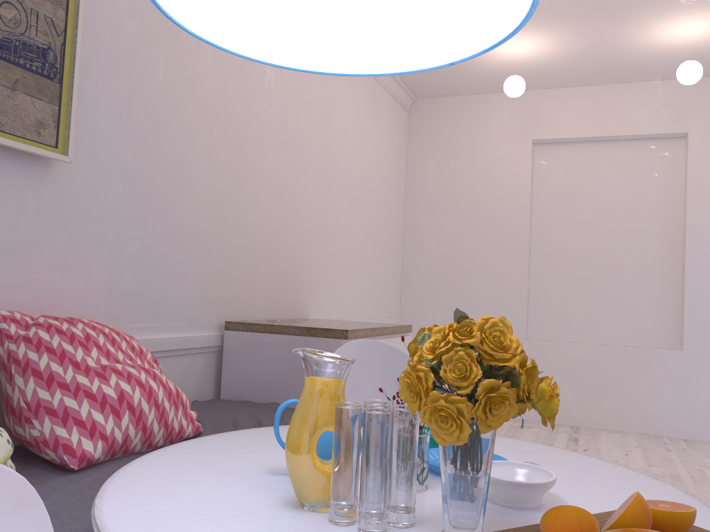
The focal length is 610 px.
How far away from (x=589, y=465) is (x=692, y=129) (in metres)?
4.51

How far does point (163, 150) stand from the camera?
2625 mm

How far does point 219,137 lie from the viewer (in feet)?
9.87

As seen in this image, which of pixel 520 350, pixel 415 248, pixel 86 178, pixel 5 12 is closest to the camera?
pixel 520 350

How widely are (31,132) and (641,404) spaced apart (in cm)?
481

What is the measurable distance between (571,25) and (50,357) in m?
3.91

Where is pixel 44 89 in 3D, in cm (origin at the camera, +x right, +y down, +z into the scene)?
(-100, -57, 198)

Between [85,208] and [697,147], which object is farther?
[697,147]

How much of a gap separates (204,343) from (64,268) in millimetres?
882

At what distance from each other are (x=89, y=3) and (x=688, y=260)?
15.3 ft

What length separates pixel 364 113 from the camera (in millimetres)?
4814

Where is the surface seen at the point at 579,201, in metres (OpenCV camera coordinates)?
(1.99, -0.57, 5.43)

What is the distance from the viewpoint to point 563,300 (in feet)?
17.8

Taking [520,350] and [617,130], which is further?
[617,130]

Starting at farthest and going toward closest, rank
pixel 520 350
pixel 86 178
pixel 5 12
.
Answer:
pixel 86 178, pixel 5 12, pixel 520 350

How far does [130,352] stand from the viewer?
2.01 meters

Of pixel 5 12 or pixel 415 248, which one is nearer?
pixel 5 12

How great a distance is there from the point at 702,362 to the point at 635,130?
197 cm

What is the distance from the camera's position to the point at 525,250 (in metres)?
5.43

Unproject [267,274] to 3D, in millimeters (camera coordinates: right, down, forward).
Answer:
(-493, 49, 3483)

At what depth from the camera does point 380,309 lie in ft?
17.4

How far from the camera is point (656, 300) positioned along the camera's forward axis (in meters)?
5.15

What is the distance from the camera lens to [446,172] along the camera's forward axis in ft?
18.9
